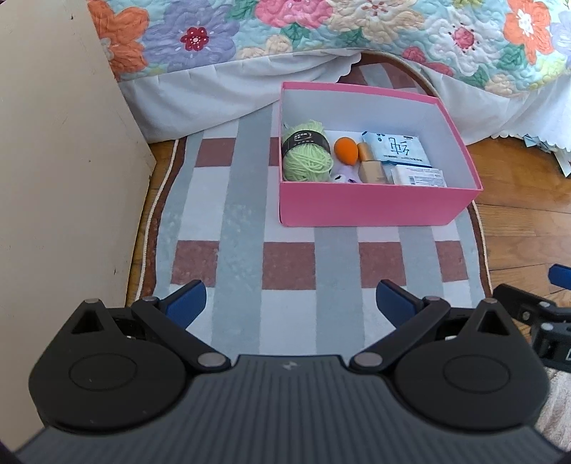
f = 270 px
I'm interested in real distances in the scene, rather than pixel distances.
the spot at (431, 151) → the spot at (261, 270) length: 0.374 metres
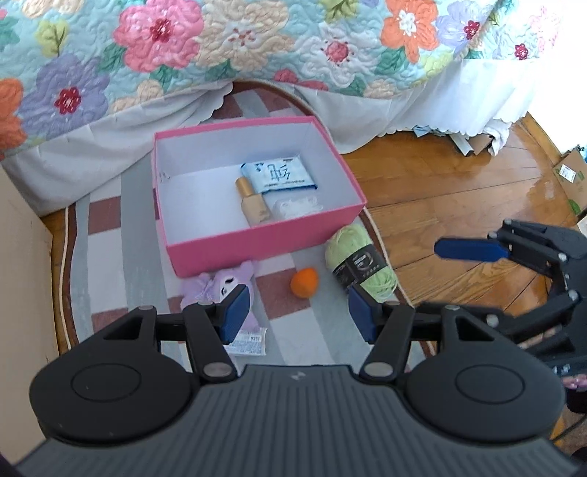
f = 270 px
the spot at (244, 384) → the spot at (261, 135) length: 0.465 metres
